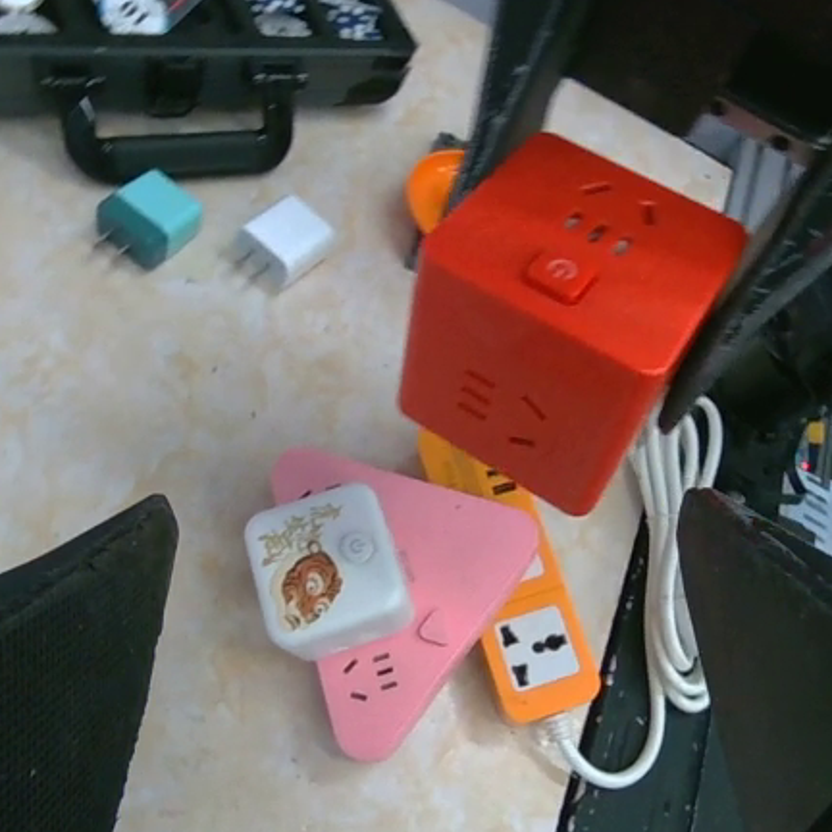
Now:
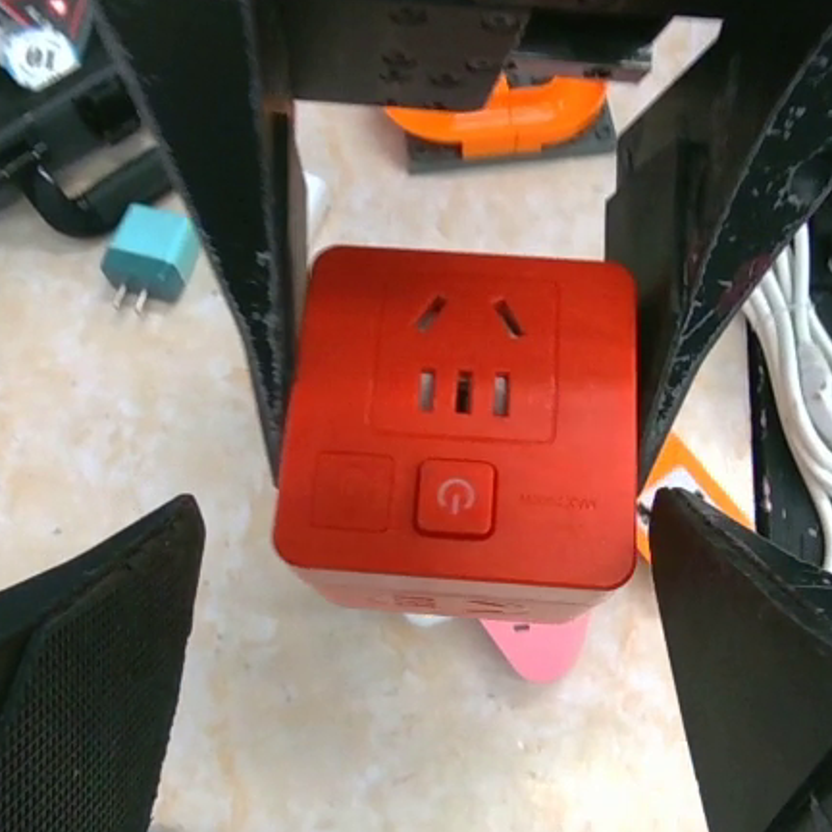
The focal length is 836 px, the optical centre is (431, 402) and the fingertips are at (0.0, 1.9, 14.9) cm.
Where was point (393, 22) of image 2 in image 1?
[668, 6]
